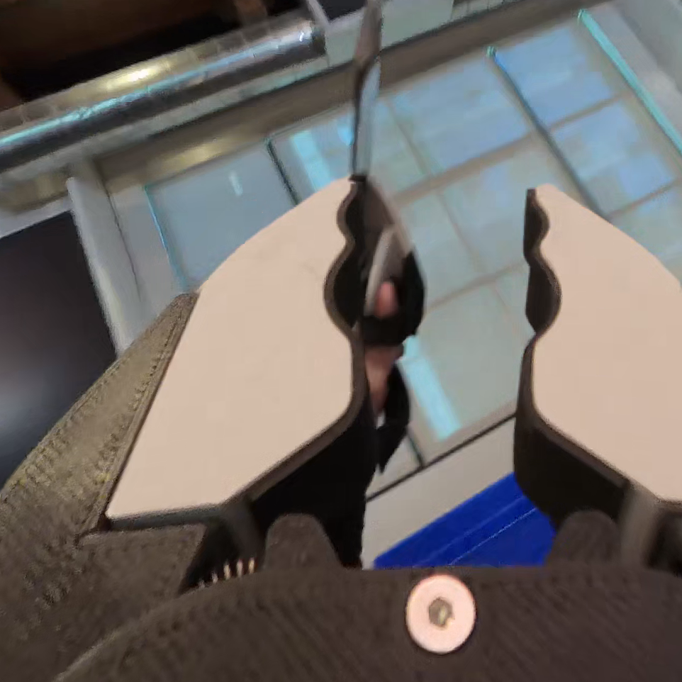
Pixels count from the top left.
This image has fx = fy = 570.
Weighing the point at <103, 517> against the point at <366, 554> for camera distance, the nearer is the point at <103, 517>.
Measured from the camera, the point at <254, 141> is 3317 mm away.
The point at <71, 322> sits 1623 mm from the camera.
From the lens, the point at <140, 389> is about 86 mm away.
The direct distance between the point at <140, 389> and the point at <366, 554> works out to 2967 mm.
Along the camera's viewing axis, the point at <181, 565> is 68 mm out.
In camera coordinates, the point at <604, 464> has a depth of 67 mm.
